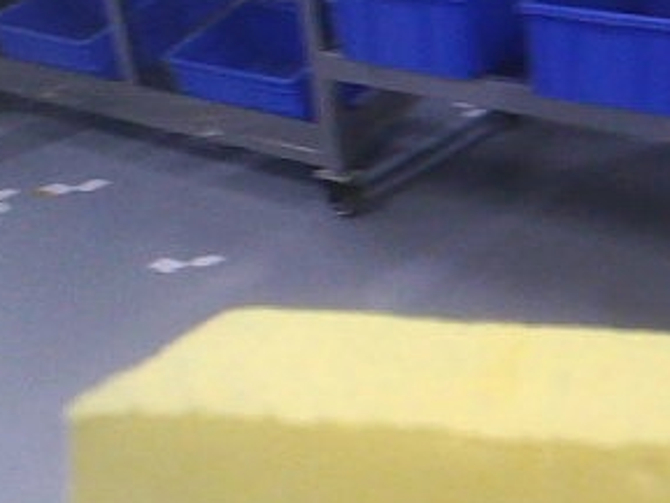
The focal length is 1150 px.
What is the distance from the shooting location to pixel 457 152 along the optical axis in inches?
111.30

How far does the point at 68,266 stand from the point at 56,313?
192 millimetres

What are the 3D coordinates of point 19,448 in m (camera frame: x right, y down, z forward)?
(-0.511, 0.323, 1.949)

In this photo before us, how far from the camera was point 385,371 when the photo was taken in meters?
0.092

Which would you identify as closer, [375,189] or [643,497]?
[643,497]

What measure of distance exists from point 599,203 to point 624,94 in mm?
600

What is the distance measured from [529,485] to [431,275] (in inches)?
88.08

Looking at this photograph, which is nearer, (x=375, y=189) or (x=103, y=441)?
(x=103, y=441)

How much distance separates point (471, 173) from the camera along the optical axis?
2.709 meters

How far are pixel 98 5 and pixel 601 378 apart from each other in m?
3.357

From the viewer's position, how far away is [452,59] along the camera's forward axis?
2143 millimetres

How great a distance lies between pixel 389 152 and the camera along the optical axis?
2.826m

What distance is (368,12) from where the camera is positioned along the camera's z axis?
7.301ft

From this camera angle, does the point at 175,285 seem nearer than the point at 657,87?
No

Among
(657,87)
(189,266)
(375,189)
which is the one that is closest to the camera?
(657,87)

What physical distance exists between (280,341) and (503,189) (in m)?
2.552

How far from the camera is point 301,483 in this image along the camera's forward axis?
0.269 ft

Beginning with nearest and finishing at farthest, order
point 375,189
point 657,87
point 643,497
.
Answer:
point 643,497 < point 657,87 < point 375,189

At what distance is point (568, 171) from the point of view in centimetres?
266.8

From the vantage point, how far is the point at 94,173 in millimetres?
2907

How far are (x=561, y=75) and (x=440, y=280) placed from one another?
0.501 m

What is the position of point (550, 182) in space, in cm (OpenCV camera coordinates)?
(49.3, -16.0, 261.7)

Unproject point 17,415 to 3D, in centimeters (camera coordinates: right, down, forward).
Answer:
(-53.5, 28.1, 203.0)
